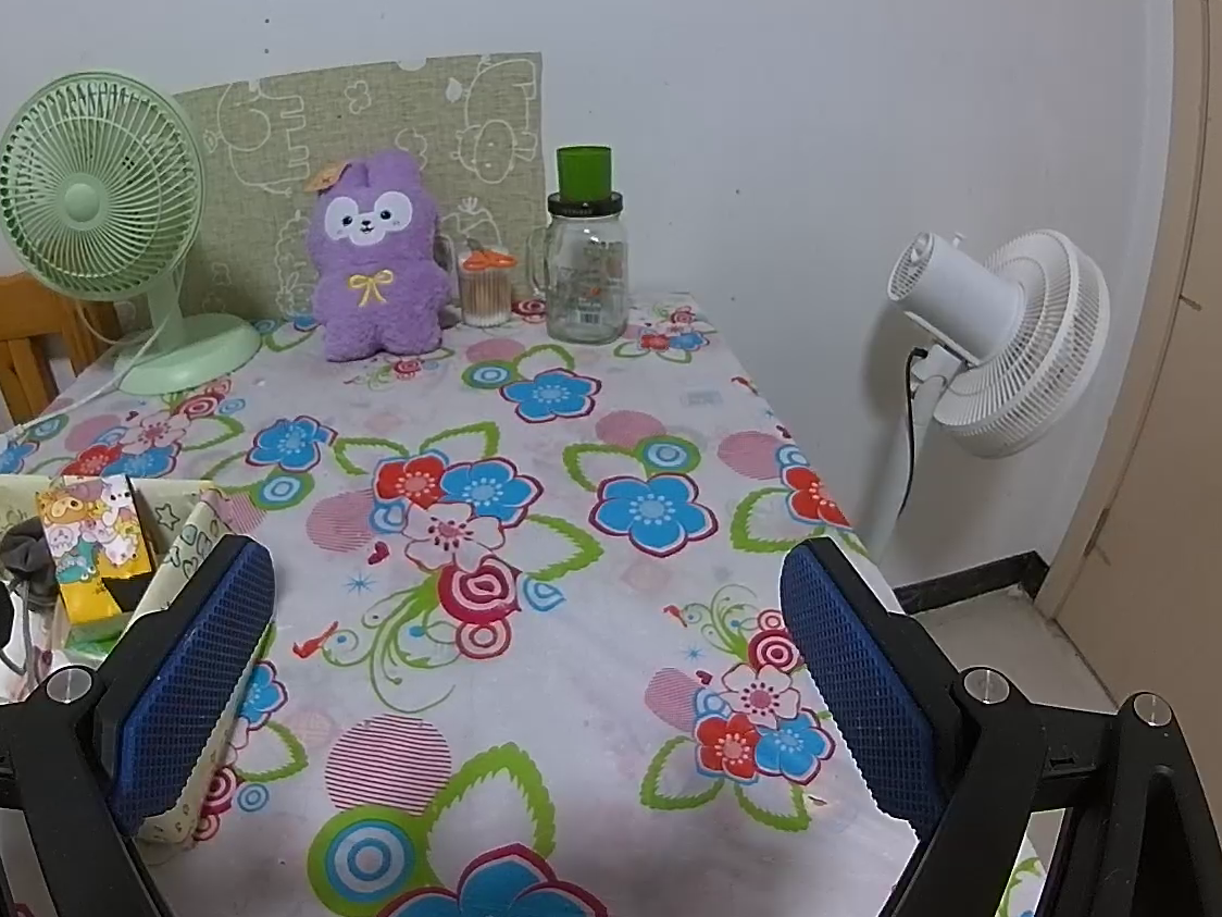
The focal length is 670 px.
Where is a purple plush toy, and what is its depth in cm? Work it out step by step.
Pixel: (382, 288)
Edges: (312, 260), (431, 249)
Span in the image = √((431 - 312)² + (260 - 249)²) = 120 px
Physical span ≈ 12.5 cm
Distance from the camera = focal length · physical span / span in the image = 670 · 12.5 / 120 = 69.8 cm
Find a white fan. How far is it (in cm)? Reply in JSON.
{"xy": [1022, 323], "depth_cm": 61.0}
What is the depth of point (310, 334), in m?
0.732
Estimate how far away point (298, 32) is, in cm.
65.3
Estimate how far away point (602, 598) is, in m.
0.358
